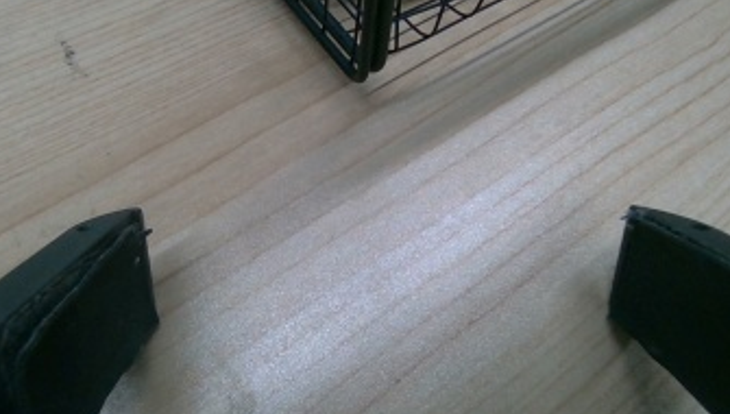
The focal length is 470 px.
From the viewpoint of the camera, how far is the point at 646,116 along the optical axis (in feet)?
0.40

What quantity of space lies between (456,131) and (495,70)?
0.076 feet

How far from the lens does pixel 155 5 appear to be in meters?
0.13

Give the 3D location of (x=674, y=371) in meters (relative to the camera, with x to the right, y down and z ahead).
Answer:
(0.049, 0.026, 0.079)

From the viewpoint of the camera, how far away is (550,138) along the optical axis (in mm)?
118

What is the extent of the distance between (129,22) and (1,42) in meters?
0.04

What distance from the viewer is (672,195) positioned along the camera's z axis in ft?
0.37

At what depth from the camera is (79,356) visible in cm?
6.2

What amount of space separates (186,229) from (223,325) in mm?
23

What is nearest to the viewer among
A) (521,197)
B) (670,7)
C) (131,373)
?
(131,373)

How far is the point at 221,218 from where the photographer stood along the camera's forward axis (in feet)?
0.34

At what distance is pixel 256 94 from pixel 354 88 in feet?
0.08

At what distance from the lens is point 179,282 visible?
0.314ft

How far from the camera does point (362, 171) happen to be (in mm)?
110

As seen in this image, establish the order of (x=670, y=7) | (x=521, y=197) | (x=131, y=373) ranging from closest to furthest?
(x=131, y=373) < (x=521, y=197) < (x=670, y=7)

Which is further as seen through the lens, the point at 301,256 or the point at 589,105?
the point at 589,105

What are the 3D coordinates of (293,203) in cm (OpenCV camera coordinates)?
(-1.6, -0.1, 10.5)

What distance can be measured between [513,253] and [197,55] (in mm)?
93

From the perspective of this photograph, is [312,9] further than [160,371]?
Yes

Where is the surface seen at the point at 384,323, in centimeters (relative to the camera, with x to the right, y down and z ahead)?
(0.4, 2.3, 9.5)

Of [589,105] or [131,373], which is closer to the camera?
[131,373]

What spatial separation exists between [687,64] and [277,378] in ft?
0.43

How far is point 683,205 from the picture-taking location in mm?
111
